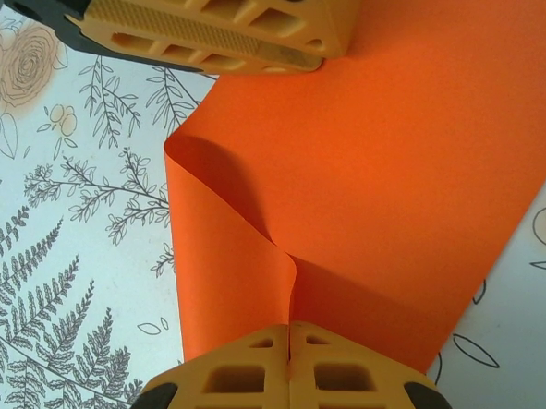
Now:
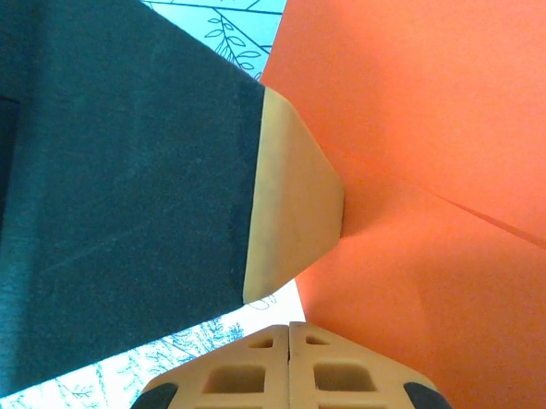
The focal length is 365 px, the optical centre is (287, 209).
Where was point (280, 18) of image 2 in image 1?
[216, 83]
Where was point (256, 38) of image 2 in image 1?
[193, 93]
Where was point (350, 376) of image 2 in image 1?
on the gripper
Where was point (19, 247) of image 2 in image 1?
moved
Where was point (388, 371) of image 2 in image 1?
on the gripper
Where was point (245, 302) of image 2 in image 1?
moved
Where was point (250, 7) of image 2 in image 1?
hidden
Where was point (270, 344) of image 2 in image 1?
on the gripper
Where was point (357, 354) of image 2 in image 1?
on the gripper
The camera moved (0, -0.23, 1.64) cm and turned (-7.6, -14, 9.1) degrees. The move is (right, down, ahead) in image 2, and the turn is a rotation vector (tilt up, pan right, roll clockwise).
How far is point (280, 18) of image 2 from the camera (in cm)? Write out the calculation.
In image 1: (216, 83)
Lens distortion: small
Corrected for the turn = (216, 83) rotated by (7.6, 14, -9.1) degrees = (281, 36)
Disparity in y = 36 - 18 = 18 px
Pixels from centre = 36 - 209 = -173 px
Depth = (focal length * move down - pixels from centre * move ahead) / disparity = (365 * (-0.23) - (-173) * 1.64) / 18 = (-83.95 - (-283.72)) / 18 = 199.77 / 18 = 11.1 cm
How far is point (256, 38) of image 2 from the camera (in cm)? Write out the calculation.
In image 1: (193, 93)
Lens distortion: small
Corrected for the turn = (193, 93) rotated by (7.6, 14, -9.1) degrees = (261, 53)
Disparity in y = 53 - 38 = 15 px
Pixels from centre = 53 - 209 = -156 px
Depth = (focal length * move down - pixels from centre * move ahead) / disparity = (365 * (-0.23) - (-156) * 1.64) / 15 = (-83.95 - (-255.84)) / 15 = 171.89 / 15 = 11.5 cm
